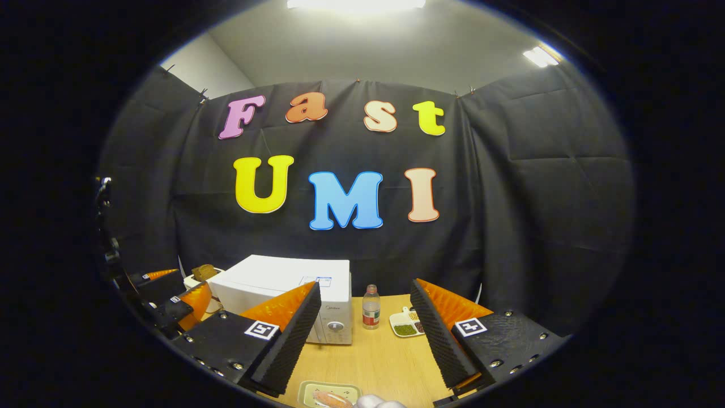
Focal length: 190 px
What's the range from the camera to the spot at (440, 267)?
a) 1.334 m
b) 0.523 m
c) 2.129 m
d) 0.835 m
d) 0.835 m

What distance separates the spot at (440, 267) from the spot at (314, 143)?
a) 1.373 m
b) 2.877 m
c) 1.987 m
d) 0.948 m
d) 0.948 m

What's the range from the camera to the spot at (229, 186)?
a) 2.764 m
b) 1.782 m
c) 1.148 m
d) 0.740 m
d) 0.740 m

What's the distance from my viewpoint to the spot at (464, 94)?
a) 1.249 m
b) 0.885 m
b) 0.885 m

Check: the spot at (404, 317) nearer than 0.9 m to camera?
a) No
b) Yes
b) Yes

Depth estimate for the spot at (285, 207), please.
a) 0.076 m
b) 0.361 m
c) 0.166 m
d) 0.788 m
d) 0.788 m

Tell me the distance from the viewpoint to the spot at (314, 143).
a) 1.753 m
b) 0.803 m
b) 0.803 m

